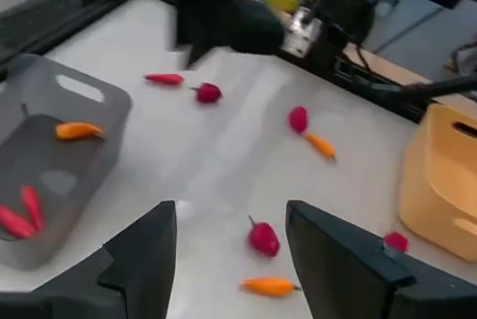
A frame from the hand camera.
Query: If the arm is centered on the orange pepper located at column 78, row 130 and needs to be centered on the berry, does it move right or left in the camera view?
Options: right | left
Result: right
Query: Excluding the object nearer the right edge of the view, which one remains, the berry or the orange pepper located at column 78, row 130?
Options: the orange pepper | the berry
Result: the orange pepper
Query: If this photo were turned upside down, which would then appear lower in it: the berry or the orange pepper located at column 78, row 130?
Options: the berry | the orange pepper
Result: the orange pepper
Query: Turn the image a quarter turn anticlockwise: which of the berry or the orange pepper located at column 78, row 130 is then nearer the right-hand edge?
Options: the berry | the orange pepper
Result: the berry
